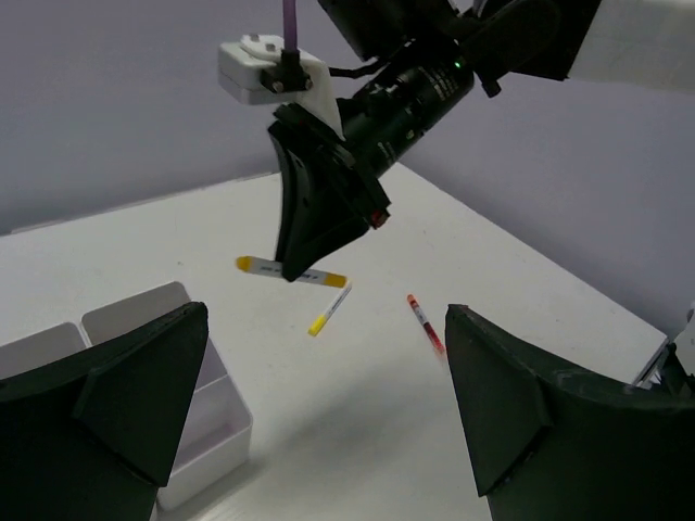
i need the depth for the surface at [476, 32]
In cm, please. about 26.1 cm
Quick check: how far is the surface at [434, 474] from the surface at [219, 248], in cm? about 44.1 cm
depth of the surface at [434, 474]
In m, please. about 0.454 m
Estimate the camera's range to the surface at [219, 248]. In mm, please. about 671 mm
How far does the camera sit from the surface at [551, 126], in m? about 0.785 m
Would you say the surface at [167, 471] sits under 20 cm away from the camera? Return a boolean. true
